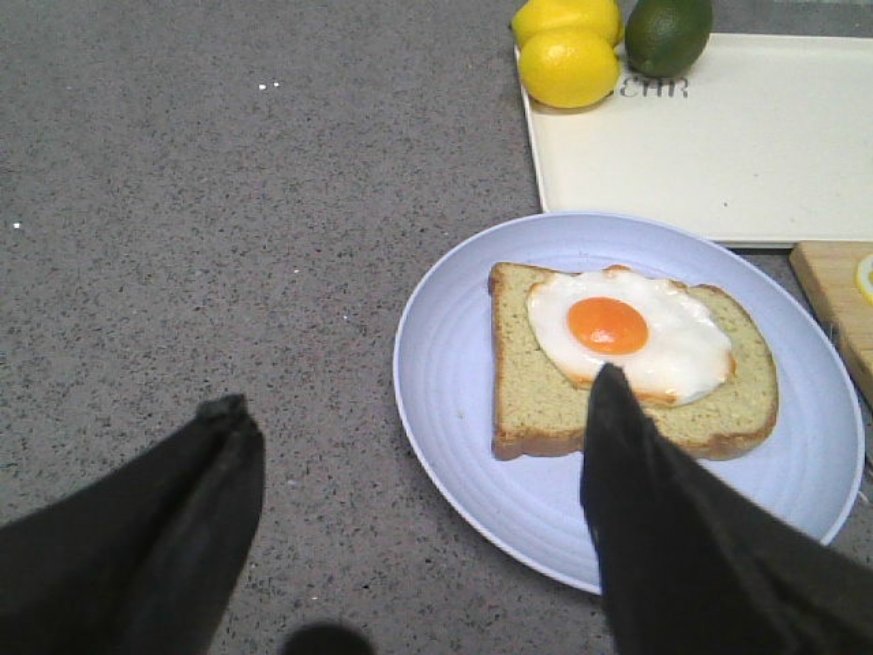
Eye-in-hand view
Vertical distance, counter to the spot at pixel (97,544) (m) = 0.228
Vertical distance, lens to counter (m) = 0.297
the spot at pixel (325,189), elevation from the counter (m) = 0.000
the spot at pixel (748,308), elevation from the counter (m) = 0.021
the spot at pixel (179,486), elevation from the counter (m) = 0.219
